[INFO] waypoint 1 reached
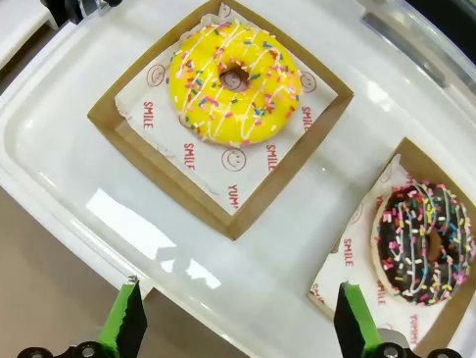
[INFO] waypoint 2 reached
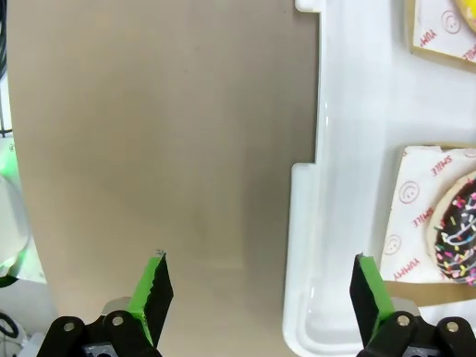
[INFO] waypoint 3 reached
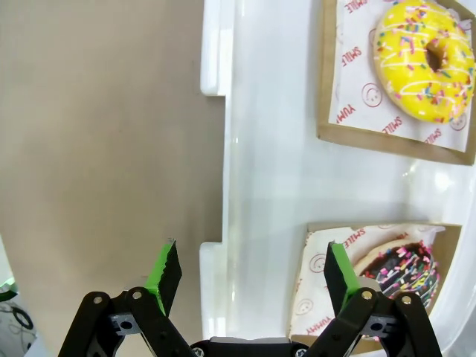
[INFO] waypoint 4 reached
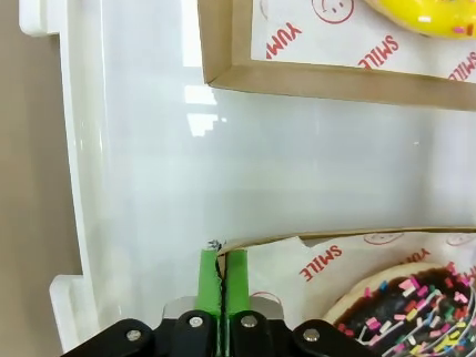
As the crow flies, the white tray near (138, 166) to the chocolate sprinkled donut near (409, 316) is 0.13 m.
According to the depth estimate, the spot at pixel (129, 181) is 0.16 m from the camera.
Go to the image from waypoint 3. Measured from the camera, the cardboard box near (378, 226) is 0.19 m away.
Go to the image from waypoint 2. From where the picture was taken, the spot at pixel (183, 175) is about 0.25 m away.
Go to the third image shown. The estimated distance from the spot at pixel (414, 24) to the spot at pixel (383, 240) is 0.16 m.
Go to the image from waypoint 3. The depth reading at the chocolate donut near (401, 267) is 0.17 m.
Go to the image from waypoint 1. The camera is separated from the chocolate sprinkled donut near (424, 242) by 0.23 m.
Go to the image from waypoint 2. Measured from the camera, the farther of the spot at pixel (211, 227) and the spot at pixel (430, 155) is the spot at pixel (211, 227).
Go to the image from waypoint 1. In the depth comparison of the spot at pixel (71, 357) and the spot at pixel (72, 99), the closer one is the spot at pixel (71, 357).
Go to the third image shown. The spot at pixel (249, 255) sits 0.20 m from the camera.
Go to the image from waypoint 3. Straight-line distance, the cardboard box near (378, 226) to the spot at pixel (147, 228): 0.18 m.
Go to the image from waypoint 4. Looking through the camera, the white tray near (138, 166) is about 0.16 m away.
